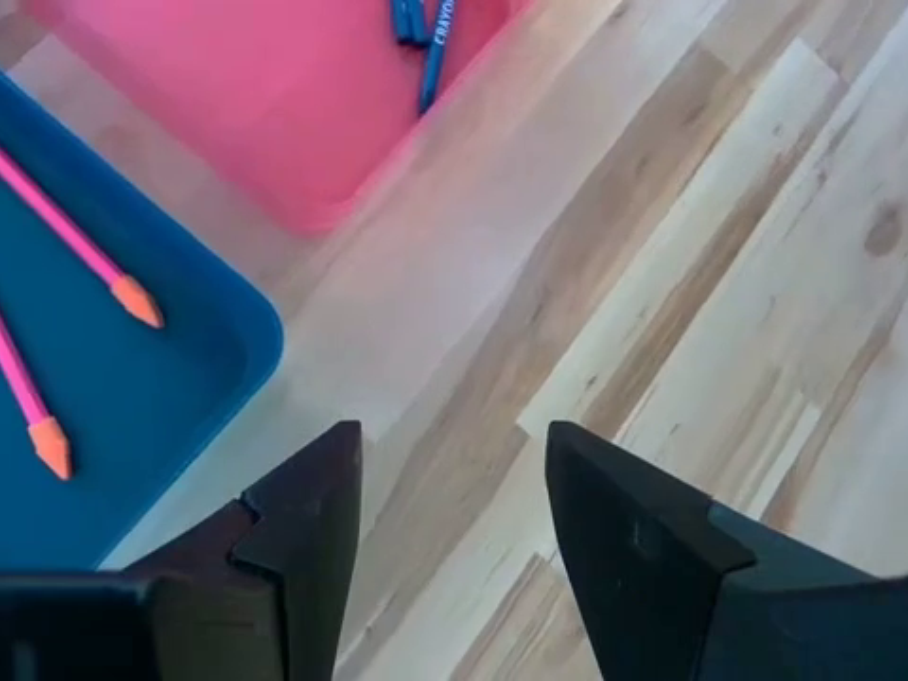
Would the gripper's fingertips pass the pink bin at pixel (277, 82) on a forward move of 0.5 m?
Yes

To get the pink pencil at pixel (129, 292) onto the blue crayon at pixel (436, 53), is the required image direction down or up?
Up

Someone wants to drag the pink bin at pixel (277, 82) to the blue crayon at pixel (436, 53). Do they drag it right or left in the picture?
Right

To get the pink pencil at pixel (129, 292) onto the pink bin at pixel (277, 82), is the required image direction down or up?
Up

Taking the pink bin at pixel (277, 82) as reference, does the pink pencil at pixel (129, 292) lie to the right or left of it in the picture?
Left

